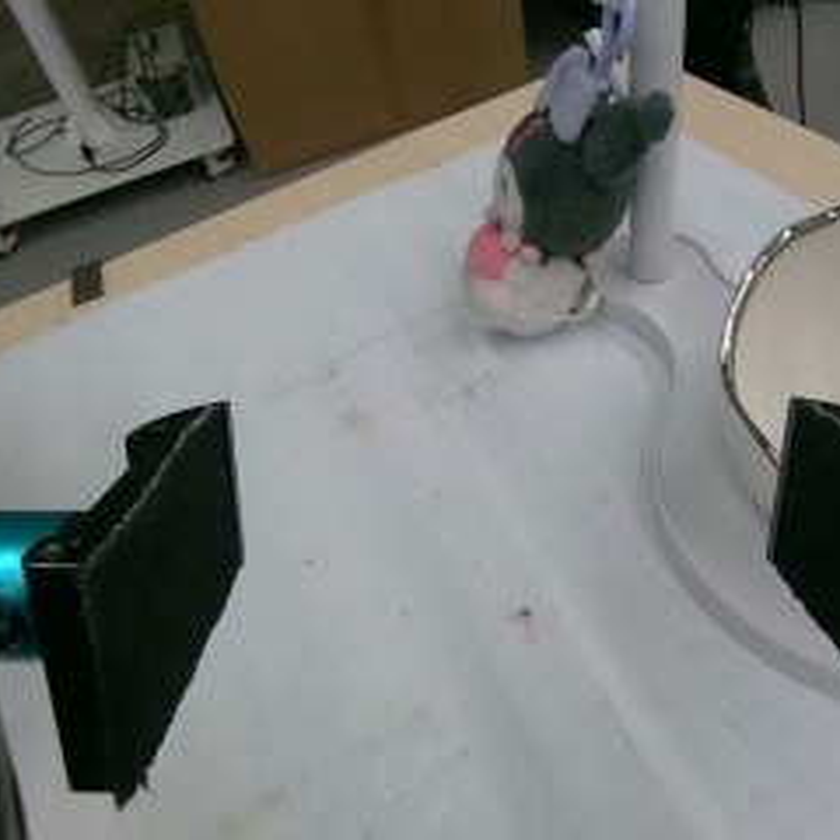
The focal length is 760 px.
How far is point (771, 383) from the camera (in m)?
0.245
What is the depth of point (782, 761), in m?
0.220
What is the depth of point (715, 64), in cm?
131.2
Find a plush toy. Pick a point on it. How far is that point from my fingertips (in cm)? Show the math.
Where the fingertips would meet: at (486, 463), depth ≈ 11.2 cm
Plush toy: at (579, 145), depth ≈ 29.2 cm
Ahead = object depth - fingertip depth = 29.2 - 11.2 = 18.0 cm
Right of the fingertips ≈ 5.0 cm
Down from the fingertips ≈ -11.2 cm
Straight-line distance = sqrt(ahead^2 + right^2 + down^2) = sqrt(18.0^2 + 5.0^2 + (-11.2)^2) = 21.8 cm
